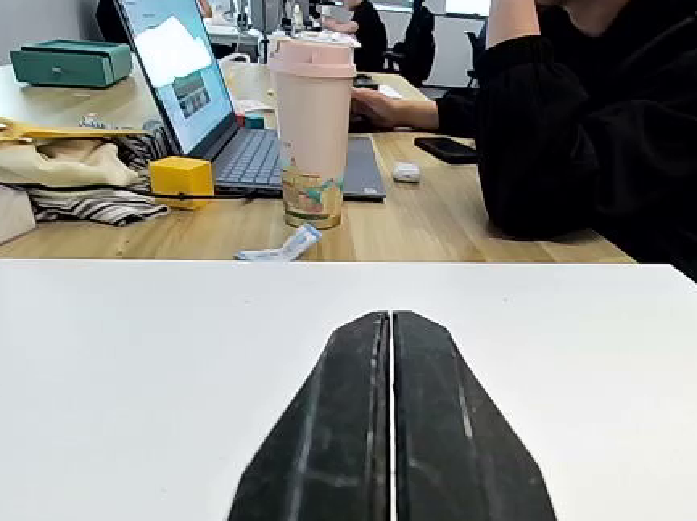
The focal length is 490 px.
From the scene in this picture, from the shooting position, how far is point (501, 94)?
0.532 meters

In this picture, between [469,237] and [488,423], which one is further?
[469,237]

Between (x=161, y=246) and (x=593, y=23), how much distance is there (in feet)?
2.046

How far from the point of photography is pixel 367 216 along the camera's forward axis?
0.614 meters

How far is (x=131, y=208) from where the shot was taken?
564 millimetres

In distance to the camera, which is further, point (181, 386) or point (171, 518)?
point (181, 386)

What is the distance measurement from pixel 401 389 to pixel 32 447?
273mm

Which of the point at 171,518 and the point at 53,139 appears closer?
the point at 171,518

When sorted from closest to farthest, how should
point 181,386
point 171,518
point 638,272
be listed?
point 171,518 < point 181,386 < point 638,272

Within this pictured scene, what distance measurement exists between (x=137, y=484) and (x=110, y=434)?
4.4cm

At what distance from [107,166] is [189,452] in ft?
1.383

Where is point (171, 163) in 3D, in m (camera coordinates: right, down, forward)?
(-0.210, -0.114, 0.617)

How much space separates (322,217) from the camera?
1.828ft

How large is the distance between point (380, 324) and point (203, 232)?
49.1cm

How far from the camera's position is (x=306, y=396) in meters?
0.067

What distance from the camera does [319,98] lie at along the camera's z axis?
505 millimetres

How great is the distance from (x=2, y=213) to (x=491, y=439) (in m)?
0.551

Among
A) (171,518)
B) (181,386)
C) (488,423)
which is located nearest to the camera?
(488,423)

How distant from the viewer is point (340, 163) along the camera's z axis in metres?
0.549

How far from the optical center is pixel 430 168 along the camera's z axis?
2.739 ft

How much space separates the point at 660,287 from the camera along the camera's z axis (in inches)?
17.92

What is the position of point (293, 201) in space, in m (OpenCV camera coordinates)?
(-0.059, -0.064, 0.553)

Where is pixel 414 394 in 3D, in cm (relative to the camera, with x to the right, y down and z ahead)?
(0.9, 1.8, 6.5)
